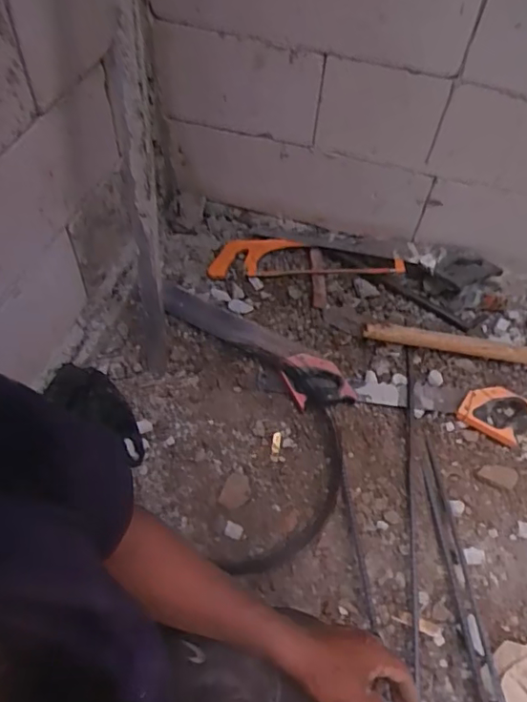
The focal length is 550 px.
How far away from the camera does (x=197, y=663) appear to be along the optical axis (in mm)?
541

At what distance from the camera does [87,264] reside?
1073mm

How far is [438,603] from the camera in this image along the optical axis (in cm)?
86.2

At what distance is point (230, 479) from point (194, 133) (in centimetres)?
75.3

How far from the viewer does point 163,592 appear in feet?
1.694

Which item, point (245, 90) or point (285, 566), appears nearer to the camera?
point (285, 566)

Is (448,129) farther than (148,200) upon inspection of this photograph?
Yes

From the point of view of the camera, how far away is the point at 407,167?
112.2 cm

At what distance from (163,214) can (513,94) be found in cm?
76.6

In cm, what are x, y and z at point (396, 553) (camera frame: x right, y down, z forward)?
(22.2, 33.8, 90.8)

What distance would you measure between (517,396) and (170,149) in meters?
0.921

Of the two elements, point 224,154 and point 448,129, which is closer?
point 448,129

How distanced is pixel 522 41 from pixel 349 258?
523 mm

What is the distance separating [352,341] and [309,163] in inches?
15.76

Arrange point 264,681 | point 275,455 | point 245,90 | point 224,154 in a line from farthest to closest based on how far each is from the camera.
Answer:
point 224,154 → point 245,90 → point 275,455 → point 264,681

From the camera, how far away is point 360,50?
0.972 metres

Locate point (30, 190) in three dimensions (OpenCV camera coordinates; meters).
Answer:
(-0.359, -0.248, 0.840)

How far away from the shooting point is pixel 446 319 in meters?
1.198

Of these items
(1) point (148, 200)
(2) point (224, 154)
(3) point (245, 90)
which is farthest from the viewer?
(2) point (224, 154)

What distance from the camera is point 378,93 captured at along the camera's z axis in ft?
3.374

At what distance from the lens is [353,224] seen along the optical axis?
1264mm

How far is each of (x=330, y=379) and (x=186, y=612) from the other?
24.58 inches

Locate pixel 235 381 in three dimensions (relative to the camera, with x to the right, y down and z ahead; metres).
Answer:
(-0.056, 0.060, 1.092)
